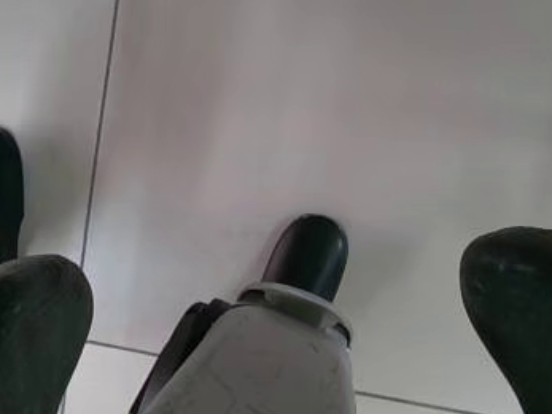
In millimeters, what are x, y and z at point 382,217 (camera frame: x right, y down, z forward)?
(99, 10, 614)

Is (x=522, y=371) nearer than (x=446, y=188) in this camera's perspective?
Yes

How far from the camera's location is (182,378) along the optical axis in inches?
6.91

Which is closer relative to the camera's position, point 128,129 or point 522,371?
point 522,371

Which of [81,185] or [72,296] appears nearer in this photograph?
[72,296]

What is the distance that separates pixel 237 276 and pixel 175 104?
179 millimetres

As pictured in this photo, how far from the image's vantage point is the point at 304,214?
2.031 feet

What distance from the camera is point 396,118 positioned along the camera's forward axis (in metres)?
0.609

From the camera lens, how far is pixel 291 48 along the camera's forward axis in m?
0.611

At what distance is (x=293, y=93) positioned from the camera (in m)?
0.613

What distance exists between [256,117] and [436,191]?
0.598 ft

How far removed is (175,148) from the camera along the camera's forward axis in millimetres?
623

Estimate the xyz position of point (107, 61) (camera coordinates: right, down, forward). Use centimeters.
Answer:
(-16.7, -14.4, 62.1)

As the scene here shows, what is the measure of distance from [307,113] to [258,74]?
61 millimetres

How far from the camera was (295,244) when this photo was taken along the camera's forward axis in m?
0.600

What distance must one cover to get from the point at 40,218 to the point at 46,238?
2.1 cm

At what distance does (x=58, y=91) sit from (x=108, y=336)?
25.2 centimetres

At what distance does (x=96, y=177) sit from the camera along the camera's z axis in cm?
63.0

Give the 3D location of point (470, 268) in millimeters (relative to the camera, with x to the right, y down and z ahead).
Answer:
(30, 10, 104)

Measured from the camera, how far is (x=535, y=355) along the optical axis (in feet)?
0.290

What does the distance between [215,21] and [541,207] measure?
1.142 feet
